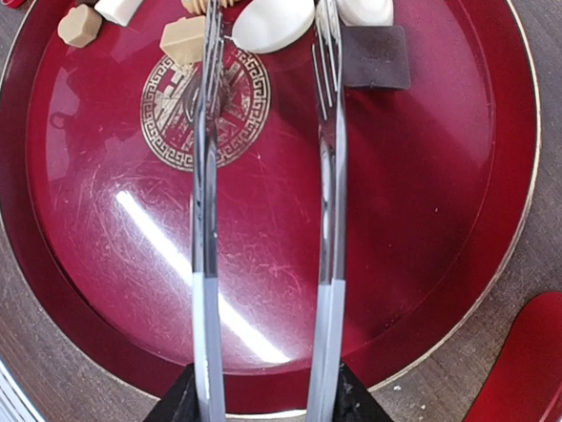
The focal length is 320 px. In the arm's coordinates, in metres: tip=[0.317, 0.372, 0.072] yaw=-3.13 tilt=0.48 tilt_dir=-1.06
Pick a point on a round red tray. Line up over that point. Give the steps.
Round red tray: pixel (94, 149)
Where the gripper would land: (294, 321)
Error right in the image: about -0.111 m
Error up in the image: about 0.088 m
Image right, in the arm's axes = (cos(yaw), sin(yaw)) = (cos(-3.13), sin(-3.13)) = (-1.000, -0.012)
Image up, in the arm's axes = (-sin(yaw), cos(yaw)) = (0.012, -1.000)
Move = error right * image right + error up * image up = -0.111 * (-1.000, -0.012) + 0.088 * (0.012, -1.000) = (0.112, -0.087) m
Target = tip + move = (0.317, 0.372) + (0.112, -0.087) = (0.429, 0.285) m
Length of the move = sqrt(0.112^2 + (-0.087)^2) = 0.142 m
Already lined up (within 0.02 m)? 0.142 >= 0.02, so no
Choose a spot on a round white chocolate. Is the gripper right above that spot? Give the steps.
Round white chocolate: pixel (279, 15)
Where the gripper would land: (294, 321)
Error right in the image: about 0.002 m
Error up in the image: about 0.134 m
Image right, in the arm's axes = (cos(yaw), sin(yaw)) = (cos(-3.13), sin(-3.13)) = (-1.000, -0.012)
Image up, in the arm's axes = (-sin(yaw), cos(yaw)) = (0.012, -1.000)
Move = error right * image right + error up * image up = 0.002 * (-1.000, -0.012) + 0.134 * (0.012, -1.000) = (0.000, -0.134) m
Target = tip + move = (0.317, 0.372) + (0.000, -0.134) = (0.317, 0.238) m
Length of the move = sqrt(0.000^2 + (-0.134)^2) = 0.134 m
Lined up (within 0.02 m)? 0.134 >= 0.02, so no
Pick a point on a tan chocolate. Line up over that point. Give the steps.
Tan chocolate: pixel (79, 27)
Where the gripper would land: (294, 321)
Error right in the image: about -0.114 m
Error up in the image: about 0.160 m
Image right, in the arm's axes = (cos(yaw), sin(yaw)) = (cos(-3.13), sin(-3.13)) = (-1.000, -0.012)
Image up, in the arm's axes = (-sin(yaw), cos(yaw)) = (0.012, -1.000)
Move = error right * image right + error up * image up = -0.114 * (-1.000, -0.012) + 0.160 * (0.012, -1.000) = (0.116, -0.159) m
Target = tip + move = (0.317, 0.372) + (0.116, -0.159) = (0.433, 0.213) m
Length of the move = sqrt(0.116^2 + (-0.159)^2) = 0.197 m
Already lined up (within 0.02 m)? 0.197 >= 0.02, so no
